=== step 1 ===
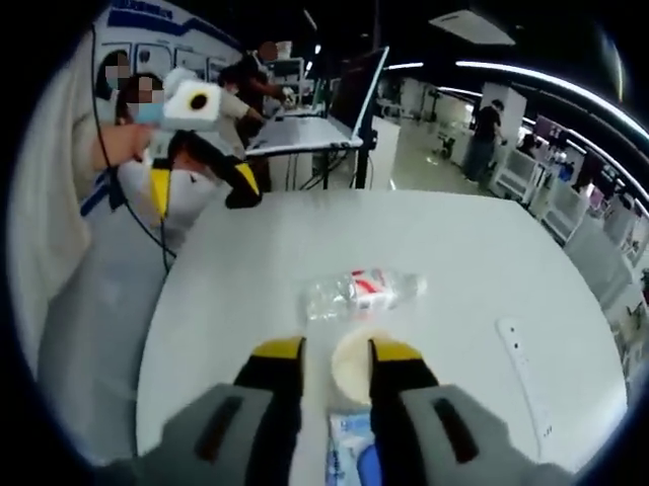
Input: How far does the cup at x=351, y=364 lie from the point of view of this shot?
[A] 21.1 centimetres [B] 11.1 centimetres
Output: A
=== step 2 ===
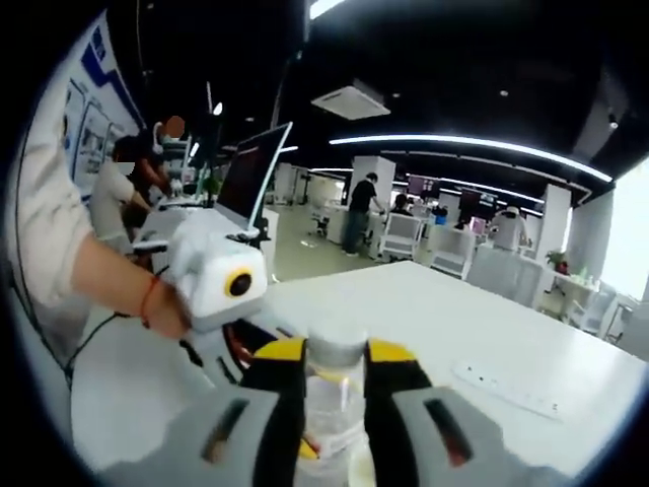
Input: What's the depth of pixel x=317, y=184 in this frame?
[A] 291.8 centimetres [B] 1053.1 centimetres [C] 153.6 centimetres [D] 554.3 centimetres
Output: D
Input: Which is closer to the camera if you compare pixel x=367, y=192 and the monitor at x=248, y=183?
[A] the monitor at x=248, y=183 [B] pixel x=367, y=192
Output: A
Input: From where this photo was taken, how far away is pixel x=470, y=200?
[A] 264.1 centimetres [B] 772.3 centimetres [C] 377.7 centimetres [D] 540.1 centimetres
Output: A
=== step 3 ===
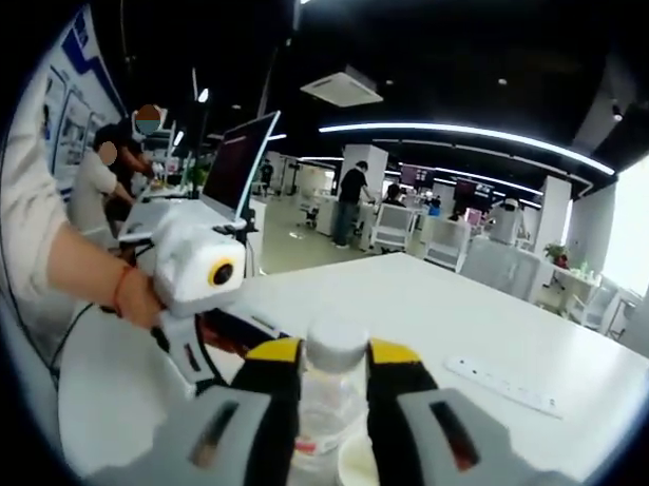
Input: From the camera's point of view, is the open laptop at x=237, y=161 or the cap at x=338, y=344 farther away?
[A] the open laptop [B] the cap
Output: A
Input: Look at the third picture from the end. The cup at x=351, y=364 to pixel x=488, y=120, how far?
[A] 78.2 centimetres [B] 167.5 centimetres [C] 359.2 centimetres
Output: C
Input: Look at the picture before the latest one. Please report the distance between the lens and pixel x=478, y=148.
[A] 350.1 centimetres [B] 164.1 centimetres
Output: A
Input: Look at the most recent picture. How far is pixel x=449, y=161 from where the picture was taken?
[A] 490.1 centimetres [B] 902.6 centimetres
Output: A
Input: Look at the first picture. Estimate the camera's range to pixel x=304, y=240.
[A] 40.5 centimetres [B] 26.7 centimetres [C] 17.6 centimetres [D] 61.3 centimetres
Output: A
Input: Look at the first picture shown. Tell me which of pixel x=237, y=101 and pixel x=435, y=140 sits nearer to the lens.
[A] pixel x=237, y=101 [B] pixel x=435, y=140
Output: A
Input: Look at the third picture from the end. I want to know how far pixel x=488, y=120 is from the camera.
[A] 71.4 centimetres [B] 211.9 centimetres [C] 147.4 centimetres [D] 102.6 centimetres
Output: B
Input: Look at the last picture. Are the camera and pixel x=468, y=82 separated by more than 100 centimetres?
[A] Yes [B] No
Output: A
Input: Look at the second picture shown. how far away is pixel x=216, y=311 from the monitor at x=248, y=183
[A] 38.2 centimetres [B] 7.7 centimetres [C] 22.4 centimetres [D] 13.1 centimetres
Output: A
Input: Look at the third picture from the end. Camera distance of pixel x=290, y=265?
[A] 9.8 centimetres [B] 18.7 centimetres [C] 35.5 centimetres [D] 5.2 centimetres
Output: C
